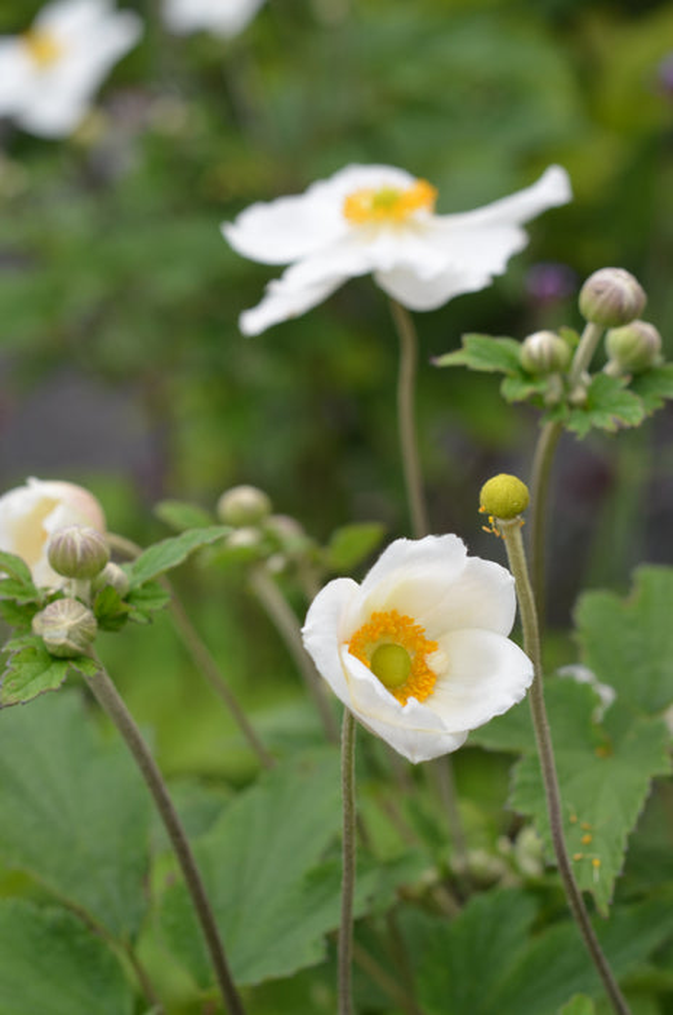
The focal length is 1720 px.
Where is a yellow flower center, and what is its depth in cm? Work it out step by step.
Position in the image: (396, 654)
Opposite edges: (369, 619), (428, 696)
Size in the image = sqrt((428 - 369)^2 + (696 - 619)^2) = 97 px
Physical size: about 1.7 cm
Depth = focal length * physical size / size in the image = 1720 * 1.7 / 97 = 30.1 cm
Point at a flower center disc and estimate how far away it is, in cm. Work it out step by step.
Position in the image: (389, 203)
Opposite edges: (344, 210), (435, 196)
Size in the image = sqrt((435 - 344)^2 + (210 - 196)^2) = 92 px
Physical size: about 2.2 cm
Depth = focal length * physical size / size in the image = 1720 * 2.2 / 92 = 41.1 cm
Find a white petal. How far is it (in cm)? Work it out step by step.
Position in the image: (479, 679)
Opposite edges: (443, 721), (512, 641)
Size in the image = sqrt((512 - 443)^2 + (721 - 641)^2) = 106 px
Physical size: about 1.8 cm
Depth = focal length * physical size / size in the image = 1720 * 1.8 / 106 = 29.2 cm
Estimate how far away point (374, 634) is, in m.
0.294
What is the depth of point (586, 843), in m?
0.311
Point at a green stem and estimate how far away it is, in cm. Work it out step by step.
Position in the image: (408, 418)
Opposite edges: (396, 302), (416, 537)
Size in the image = sqrt((416 - 396)^2 + (537 - 302)^2) = 236 px
Physical size: about 5.2 cm
Depth = focal length * physical size / size in the image = 1720 * 5.2 / 236 = 37.9 cm
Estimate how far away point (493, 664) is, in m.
0.288
